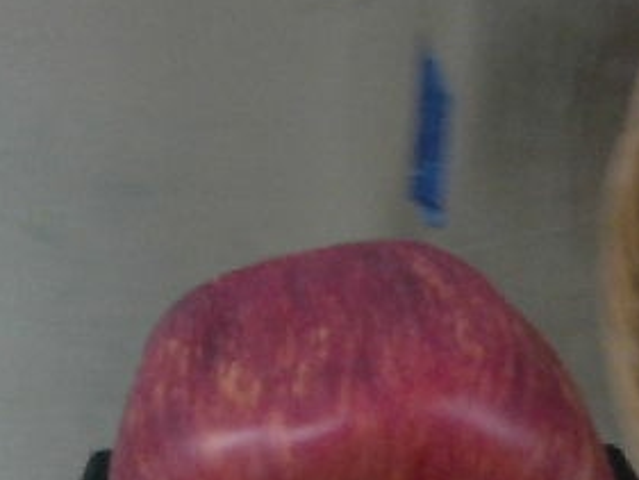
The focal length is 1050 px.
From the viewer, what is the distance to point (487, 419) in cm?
12.3

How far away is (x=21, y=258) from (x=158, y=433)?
0.177 m

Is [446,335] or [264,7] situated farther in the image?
[264,7]

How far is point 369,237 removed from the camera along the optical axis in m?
0.301

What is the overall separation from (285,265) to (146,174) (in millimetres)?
145

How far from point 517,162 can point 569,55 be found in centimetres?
3.4

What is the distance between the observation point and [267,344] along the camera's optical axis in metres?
0.132

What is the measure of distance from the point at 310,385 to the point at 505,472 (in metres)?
0.024

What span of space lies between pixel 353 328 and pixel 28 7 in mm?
180

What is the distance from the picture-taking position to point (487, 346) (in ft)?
0.432

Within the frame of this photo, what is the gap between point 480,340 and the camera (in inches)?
5.20

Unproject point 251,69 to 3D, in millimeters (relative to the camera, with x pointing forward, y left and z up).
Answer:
(286, 19, 47)

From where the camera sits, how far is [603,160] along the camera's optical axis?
30.4 centimetres

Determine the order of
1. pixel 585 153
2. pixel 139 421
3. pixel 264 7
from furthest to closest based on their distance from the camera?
pixel 585 153 > pixel 264 7 > pixel 139 421

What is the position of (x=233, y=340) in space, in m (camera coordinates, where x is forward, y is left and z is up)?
(0.134, 0.011, -0.012)

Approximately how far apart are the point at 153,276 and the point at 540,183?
0.113 metres

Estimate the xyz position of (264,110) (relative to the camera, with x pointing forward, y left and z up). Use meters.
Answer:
(0.289, 0.015, 0.036)

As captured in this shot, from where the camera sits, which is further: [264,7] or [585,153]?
[585,153]

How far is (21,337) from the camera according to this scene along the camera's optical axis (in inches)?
11.69

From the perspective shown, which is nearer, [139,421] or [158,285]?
[139,421]

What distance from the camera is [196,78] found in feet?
0.936

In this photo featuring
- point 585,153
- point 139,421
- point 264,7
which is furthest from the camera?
point 585,153

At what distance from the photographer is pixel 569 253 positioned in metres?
0.309
